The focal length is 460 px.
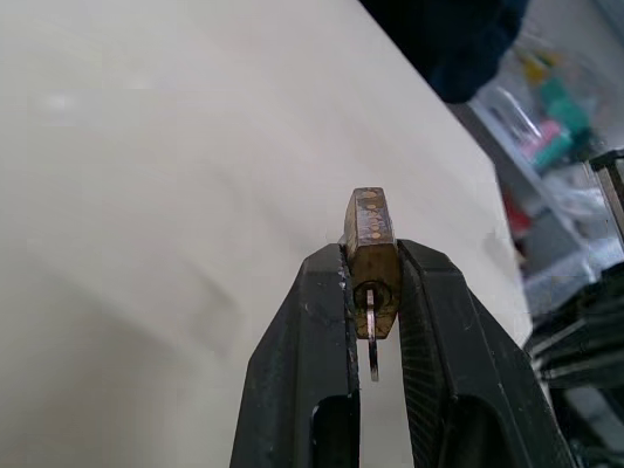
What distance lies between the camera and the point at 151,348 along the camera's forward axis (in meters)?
0.102

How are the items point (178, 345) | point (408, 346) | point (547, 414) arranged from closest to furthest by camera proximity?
point (547, 414) < point (408, 346) < point (178, 345)

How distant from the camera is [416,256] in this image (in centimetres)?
8.6

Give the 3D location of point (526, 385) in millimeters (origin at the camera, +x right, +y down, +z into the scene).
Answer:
(29, 20, 61)

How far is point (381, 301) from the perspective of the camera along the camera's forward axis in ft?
0.312

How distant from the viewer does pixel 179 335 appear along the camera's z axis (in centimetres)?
10.9

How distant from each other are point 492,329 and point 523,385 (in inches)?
0.40

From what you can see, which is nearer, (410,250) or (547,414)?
(547,414)

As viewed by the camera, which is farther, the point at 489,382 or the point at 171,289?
the point at 171,289

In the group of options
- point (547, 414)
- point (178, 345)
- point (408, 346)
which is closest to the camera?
point (547, 414)

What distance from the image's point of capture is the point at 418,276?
0.262ft

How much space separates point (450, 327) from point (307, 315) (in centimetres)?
2.1

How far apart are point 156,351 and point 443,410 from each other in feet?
0.217

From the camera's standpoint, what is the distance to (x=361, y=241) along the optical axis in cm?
9.4

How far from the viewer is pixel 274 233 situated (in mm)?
162

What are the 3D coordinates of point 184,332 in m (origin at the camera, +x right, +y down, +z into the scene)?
(-0.030, 0.024, 0.111)

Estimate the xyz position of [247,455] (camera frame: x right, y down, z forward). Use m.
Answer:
(-0.008, 0.027, 0.057)

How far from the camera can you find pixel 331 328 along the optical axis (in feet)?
0.223

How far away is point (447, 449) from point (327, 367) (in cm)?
2.0

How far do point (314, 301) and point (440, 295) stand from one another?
0.020 m

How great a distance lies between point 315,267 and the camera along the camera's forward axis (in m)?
0.083

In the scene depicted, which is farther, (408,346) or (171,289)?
(171,289)
